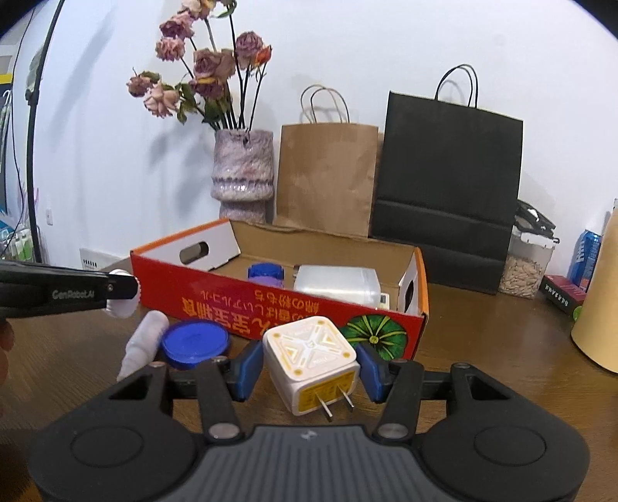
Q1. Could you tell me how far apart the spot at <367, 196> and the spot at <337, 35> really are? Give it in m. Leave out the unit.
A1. 0.391

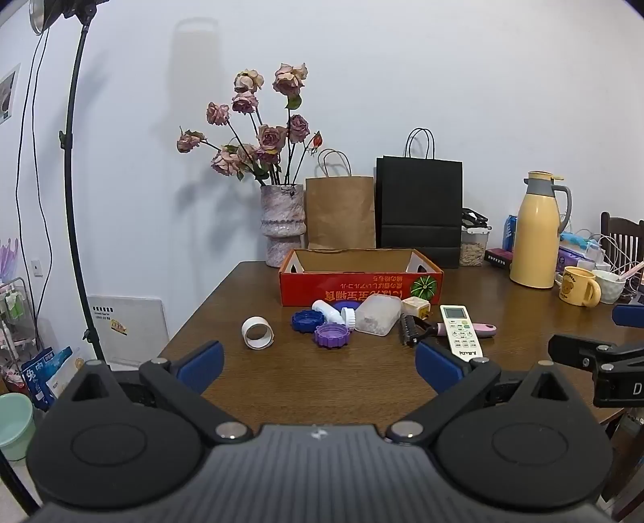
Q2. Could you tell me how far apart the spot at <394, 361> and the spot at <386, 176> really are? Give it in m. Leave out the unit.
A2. 0.576

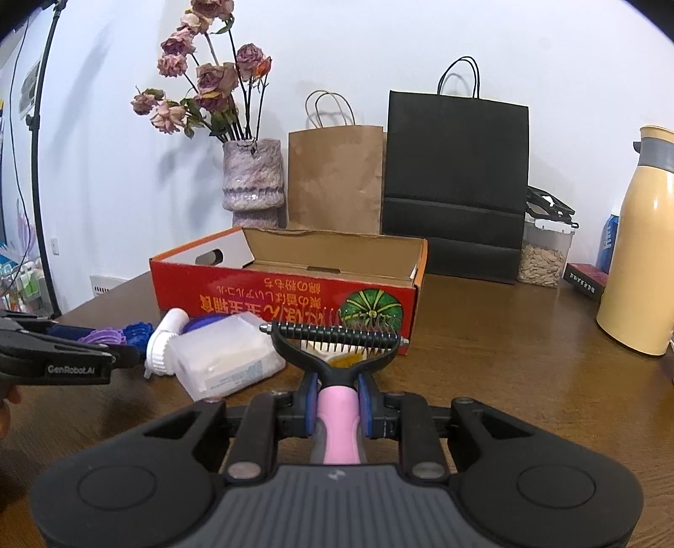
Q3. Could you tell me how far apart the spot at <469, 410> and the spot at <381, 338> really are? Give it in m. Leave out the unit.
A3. 0.093

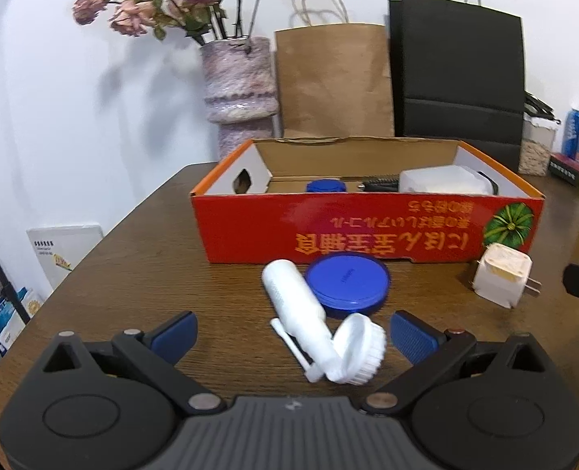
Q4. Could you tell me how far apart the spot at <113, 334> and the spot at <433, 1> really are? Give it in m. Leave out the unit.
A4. 0.632

